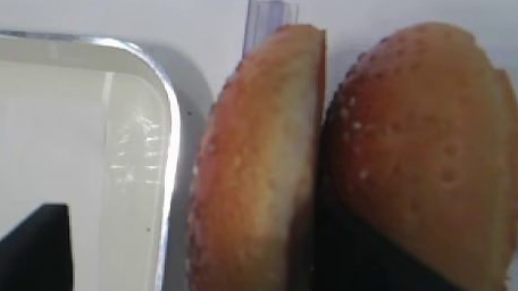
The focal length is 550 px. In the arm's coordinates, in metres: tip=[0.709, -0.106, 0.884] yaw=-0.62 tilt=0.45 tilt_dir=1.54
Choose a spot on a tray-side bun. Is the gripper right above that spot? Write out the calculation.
Tray-side bun: pixel (264, 224)
Where the gripper would land: (190, 239)
Error right in the picture: about 0.019 m
Error up in the picture: about 0.008 m
Picture right, in the arm's axes = (cos(yaw), sin(yaw)) = (cos(-0.62), sin(-0.62)) = (0.814, -0.581)
Picture up, in the arm's axes = (-sin(yaw), cos(yaw)) = (0.581, 0.814)
Move = error right * picture right + error up * picture up = 0.019 * (0.814, -0.581) + 0.008 * (0.581, 0.814) = (0.020, -0.005) m
Goal = tip + move = (0.709, -0.106) + (0.020, -0.005) = (0.729, -0.111) m
Distance to move = sqrt(0.020^2 + (-0.005)^2) = 0.021 m
Lined up (within 0.02 m)? 0.021 >= 0.02, so no
